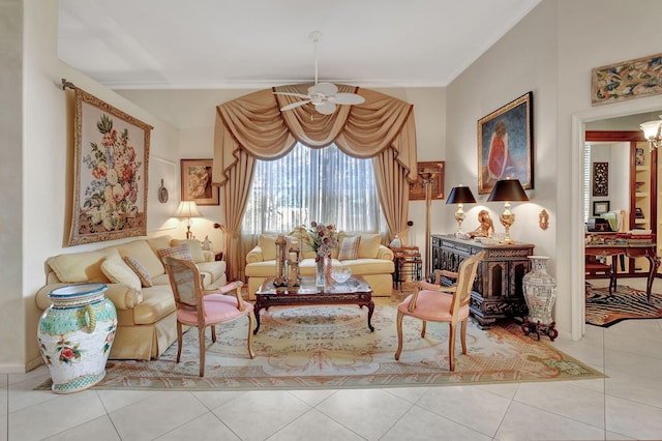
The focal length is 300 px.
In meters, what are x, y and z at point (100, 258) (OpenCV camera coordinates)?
(-2.52, 0.41, 3.30)

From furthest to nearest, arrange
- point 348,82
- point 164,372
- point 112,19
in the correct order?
1. point 348,82
2. point 112,19
3. point 164,372

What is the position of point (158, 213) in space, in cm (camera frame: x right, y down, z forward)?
(-288, -11, 505)

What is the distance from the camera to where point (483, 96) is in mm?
4590

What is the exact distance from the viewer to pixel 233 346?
10.4ft

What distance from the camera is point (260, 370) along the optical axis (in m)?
2.69

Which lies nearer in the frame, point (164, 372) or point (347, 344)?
point (164, 372)

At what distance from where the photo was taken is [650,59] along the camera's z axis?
2.77 meters

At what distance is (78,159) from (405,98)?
17.0 ft

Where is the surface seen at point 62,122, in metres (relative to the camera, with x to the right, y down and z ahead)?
(-2.74, -1.00, 3.09)

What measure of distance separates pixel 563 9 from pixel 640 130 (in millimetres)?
4390

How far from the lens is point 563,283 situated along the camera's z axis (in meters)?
3.27

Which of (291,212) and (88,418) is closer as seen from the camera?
(88,418)

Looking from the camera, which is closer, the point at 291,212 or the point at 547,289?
the point at 547,289

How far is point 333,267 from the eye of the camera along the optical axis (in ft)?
15.1

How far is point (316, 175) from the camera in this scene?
19.0ft

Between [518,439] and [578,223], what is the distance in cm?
236

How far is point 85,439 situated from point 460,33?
5638mm

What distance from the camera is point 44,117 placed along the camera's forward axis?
9.41 feet

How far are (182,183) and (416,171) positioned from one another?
4461mm

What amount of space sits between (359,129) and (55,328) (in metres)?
4.87

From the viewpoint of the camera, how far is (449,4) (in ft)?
11.7

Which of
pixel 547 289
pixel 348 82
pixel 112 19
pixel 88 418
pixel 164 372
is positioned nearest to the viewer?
pixel 88 418
